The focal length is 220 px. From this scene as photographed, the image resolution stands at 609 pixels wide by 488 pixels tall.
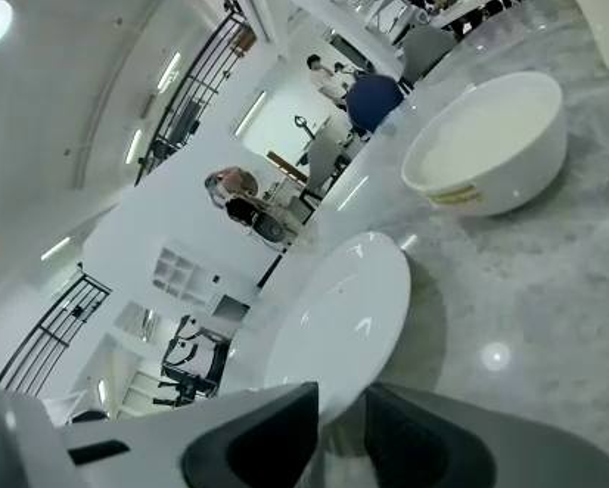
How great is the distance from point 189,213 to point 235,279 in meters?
1.304

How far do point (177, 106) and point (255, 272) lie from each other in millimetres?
3883

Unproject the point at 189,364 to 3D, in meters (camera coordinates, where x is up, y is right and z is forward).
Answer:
(-1.925, -1.976, 3.249)

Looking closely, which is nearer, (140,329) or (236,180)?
(236,180)

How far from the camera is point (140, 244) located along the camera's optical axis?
3526 millimetres

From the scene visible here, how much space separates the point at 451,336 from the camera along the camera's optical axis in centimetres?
8.8

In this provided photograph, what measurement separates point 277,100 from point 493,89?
5643mm

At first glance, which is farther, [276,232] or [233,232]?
[233,232]

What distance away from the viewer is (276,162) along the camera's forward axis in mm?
4331

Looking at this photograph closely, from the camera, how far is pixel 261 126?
16.133 ft

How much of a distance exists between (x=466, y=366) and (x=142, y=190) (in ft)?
13.963

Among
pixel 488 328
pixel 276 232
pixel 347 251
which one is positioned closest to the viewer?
pixel 488 328

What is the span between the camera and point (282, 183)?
9.632ft

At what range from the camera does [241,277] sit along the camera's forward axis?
3.843 m

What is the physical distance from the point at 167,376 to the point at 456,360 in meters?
4.476

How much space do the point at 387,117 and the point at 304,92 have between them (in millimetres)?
4074

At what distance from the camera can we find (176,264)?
11.900 ft

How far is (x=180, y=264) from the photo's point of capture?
3632mm

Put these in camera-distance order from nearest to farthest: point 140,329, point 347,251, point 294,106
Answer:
point 347,251
point 294,106
point 140,329

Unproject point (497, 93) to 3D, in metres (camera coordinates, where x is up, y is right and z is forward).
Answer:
(0.098, 0.112, 0.094)

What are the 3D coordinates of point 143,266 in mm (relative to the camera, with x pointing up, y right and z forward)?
(-320, -2889, 3662)

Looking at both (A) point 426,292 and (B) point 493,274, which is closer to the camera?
(B) point 493,274

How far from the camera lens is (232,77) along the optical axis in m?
3.926
